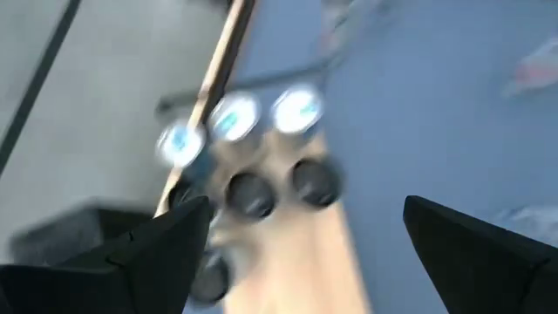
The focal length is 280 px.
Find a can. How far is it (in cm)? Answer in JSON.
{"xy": [235, 126], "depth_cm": 34.0}
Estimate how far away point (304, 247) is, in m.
0.419
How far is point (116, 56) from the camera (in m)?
1.520
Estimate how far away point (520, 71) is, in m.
0.527
